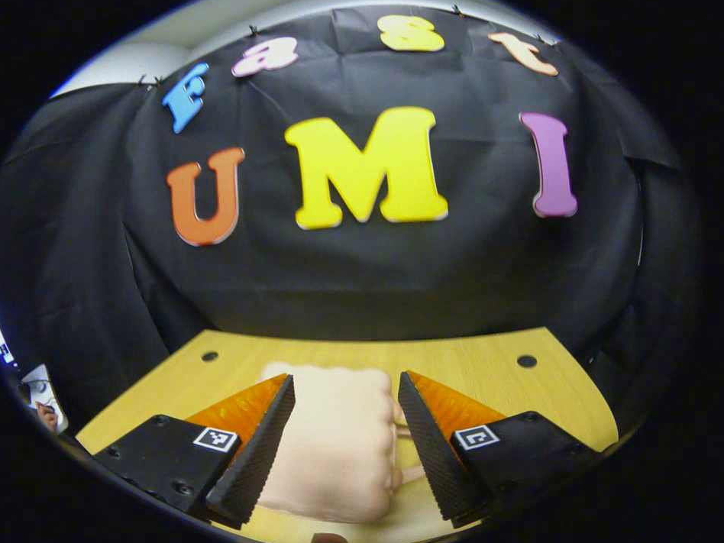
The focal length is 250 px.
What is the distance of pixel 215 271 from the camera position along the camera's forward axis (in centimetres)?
58.3

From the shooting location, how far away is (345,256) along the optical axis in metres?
0.530

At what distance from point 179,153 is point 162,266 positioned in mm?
419

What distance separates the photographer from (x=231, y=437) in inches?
2.32

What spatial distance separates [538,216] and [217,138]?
2.800 ft

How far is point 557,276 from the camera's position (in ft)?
1.550

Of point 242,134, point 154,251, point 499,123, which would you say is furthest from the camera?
point 154,251

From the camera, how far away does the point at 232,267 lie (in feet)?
1.888

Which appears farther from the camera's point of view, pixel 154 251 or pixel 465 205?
pixel 154 251

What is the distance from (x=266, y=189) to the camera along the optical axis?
1.688ft

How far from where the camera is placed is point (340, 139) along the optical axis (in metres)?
0.456

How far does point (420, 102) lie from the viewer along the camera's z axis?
0.403 m

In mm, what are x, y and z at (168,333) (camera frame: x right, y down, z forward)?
(-719, 263, 661)

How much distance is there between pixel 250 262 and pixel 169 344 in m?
0.563

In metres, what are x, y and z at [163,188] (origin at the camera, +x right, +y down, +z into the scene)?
(-0.637, -0.309, 0.537)

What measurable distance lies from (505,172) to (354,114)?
359 mm

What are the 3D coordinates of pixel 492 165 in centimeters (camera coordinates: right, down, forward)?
(28.4, -25.8, 41.9)

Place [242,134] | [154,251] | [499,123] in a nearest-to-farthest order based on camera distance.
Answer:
[499,123] → [242,134] → [154,251]

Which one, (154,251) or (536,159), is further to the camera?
(154,251)

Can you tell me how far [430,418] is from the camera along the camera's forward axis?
8.8 centimetres

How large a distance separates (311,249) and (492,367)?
0.509 meters

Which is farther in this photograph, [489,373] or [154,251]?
[154,251]

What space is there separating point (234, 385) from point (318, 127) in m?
0.693
